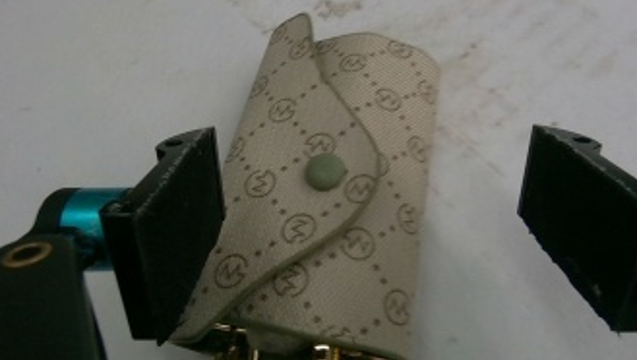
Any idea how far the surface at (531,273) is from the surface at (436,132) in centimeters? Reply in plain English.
It's about 5.8 centimetres.
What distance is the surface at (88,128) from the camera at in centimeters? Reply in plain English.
About 15.9 centimetres.
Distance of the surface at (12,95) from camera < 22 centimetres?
yes
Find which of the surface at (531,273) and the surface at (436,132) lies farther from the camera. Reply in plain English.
The surface at (436,132) is further.
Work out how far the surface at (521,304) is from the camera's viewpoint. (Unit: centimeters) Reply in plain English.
Roughly 12.1 centimetres from the viewpoint.
